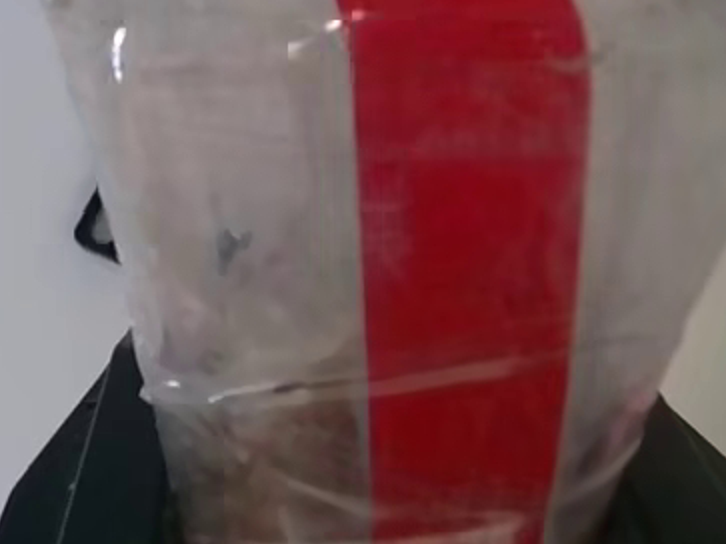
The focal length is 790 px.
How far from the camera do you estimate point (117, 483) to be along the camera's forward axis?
0.063 meters

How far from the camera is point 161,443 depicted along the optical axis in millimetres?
66

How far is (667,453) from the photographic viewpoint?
0.229 feet

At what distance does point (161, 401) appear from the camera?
65mm

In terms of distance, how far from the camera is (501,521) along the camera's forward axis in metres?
0.065

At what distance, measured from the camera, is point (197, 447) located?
0.211 ft

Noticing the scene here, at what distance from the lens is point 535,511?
6.6 centimetres

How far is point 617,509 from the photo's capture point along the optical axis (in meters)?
0.068

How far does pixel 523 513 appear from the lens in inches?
2.59
